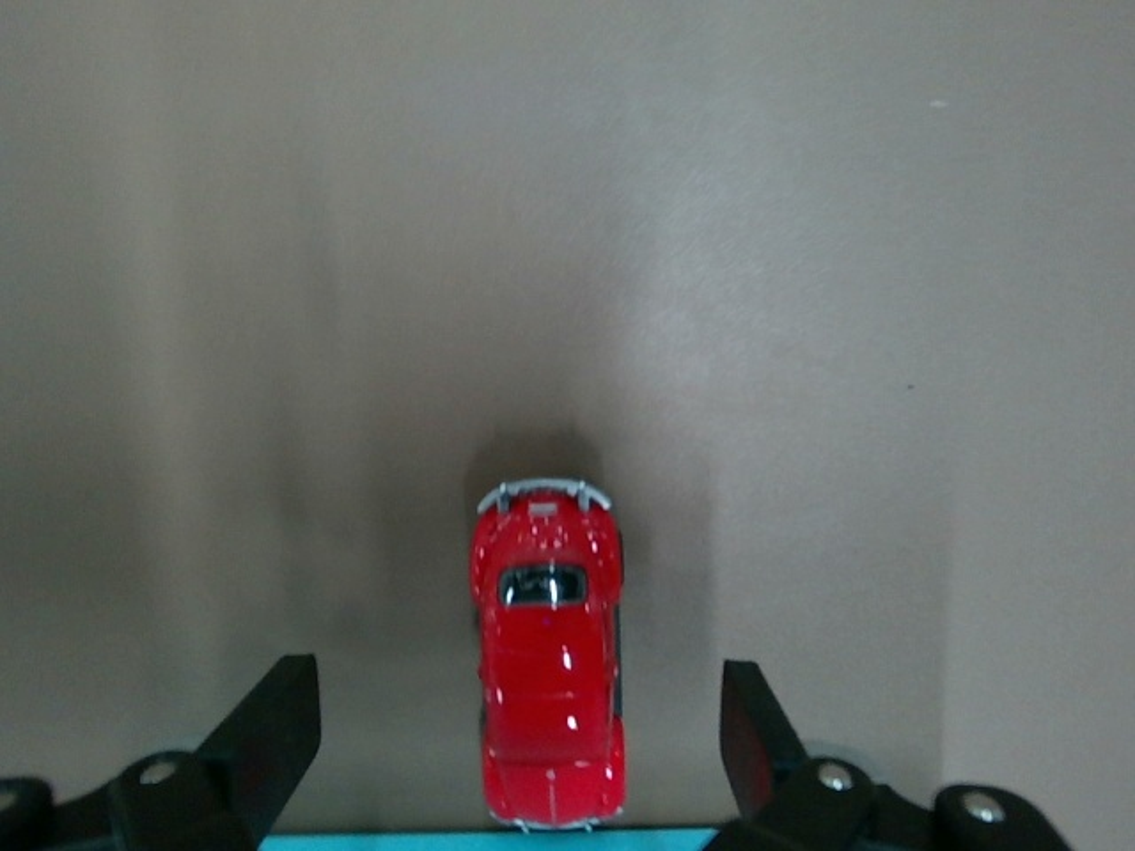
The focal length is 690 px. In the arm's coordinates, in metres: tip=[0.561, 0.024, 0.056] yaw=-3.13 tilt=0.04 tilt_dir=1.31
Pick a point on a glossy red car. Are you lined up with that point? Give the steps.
Glossy red car: at (545, 566)
Spot straight below the gripper: (531, 639)
Gap right in the picture ~ 0.004 m
Gap up in the picture ~ 0.019 m
Picture right, in the arm's axes = (cos(yaw), sin(yaw)) = (cos(-3.13), sin(-3.13)) = (-1.000, -0.012)
Picture up, in the arm's axes = (-sin(yaw), cos(yaw)) = (0.012, -1.000)
Move = gap right * picture right + gap up * picture up = 0.004 * (-1.000, -0.012) + 0.019 * (0.012, -1.000) = (-0.004, -0.019) m
Target = tip + move = (0.561, 0.024) + (-0.004, -0.019) = (0.557, 0.005) m
Distance to move = sqrt((-0.004)**2 + (-0.019)**2) = 0.019 m
Lined up (within 0.02 m)? 0.019 < 0.02, so yes
